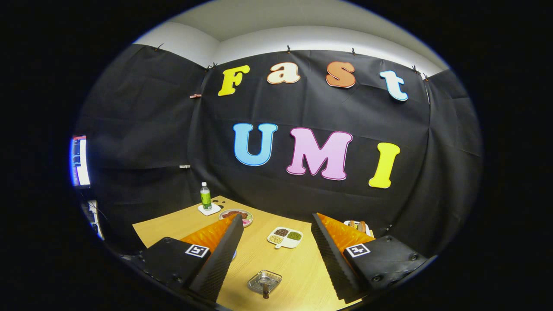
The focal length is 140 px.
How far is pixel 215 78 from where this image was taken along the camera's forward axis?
3.010ft

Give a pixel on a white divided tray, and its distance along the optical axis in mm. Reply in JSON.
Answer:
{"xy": [284, 238], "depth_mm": 602}

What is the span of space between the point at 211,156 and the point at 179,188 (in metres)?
0.50

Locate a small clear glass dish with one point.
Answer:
(264, 281)

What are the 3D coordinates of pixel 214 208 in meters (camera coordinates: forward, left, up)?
(0.831, 0.448, -0.364)

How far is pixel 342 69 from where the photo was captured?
1.975 feet

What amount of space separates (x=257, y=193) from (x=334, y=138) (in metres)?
0.64

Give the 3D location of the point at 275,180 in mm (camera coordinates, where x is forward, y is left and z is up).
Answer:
(883, 31, -141)

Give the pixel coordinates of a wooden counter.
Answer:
(298, 270)

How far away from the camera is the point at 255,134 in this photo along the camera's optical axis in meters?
0.87

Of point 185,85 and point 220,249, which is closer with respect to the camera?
point 220,249

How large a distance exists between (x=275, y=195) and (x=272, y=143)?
39.1 cm

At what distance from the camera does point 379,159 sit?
2.113ft

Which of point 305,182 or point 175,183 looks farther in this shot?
point 175,183

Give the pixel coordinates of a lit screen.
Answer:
[80,161]

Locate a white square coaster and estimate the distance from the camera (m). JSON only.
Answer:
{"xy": [213, 210], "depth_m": 0.803}

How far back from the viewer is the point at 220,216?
735mm

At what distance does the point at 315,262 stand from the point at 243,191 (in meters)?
0.75

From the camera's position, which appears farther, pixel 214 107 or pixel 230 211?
pixel 214 107

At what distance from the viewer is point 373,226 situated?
70.4 centimetres

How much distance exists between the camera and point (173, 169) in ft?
3.17

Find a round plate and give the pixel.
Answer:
(242, 216)

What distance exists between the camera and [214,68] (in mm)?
910
